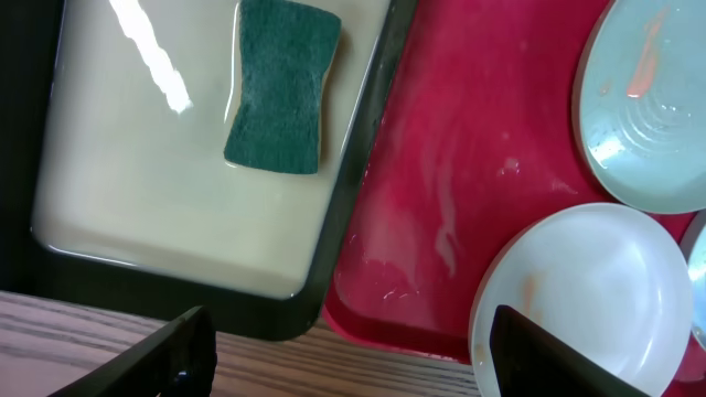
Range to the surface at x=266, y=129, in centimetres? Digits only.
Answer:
19.6
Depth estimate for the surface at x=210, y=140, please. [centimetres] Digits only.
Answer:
21.9
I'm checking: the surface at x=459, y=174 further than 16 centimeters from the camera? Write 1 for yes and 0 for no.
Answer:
1
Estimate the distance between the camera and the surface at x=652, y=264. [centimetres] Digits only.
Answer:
27.2
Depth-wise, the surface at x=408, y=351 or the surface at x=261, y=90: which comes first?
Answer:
surface at x=261, y=90
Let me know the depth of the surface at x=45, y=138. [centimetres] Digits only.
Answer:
20.5
